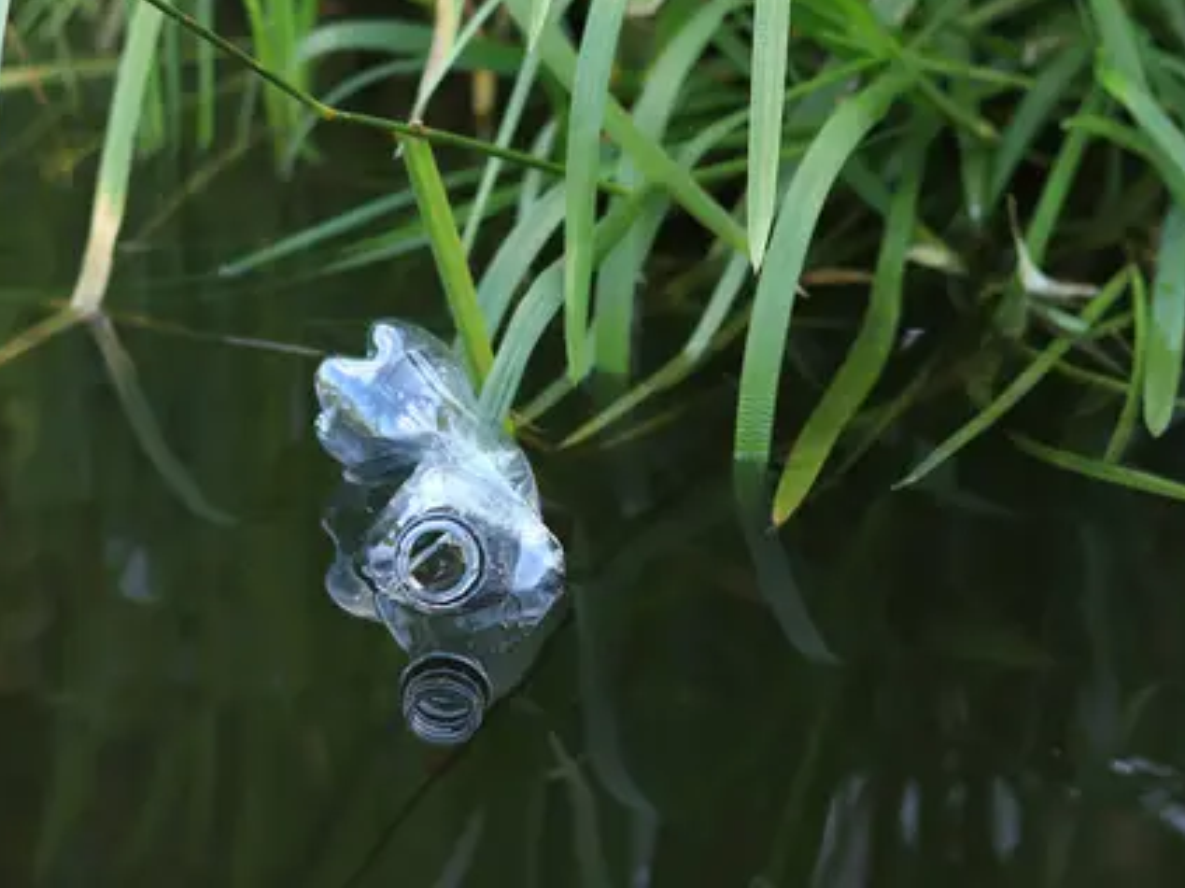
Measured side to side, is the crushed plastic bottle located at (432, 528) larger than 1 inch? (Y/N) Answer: Y
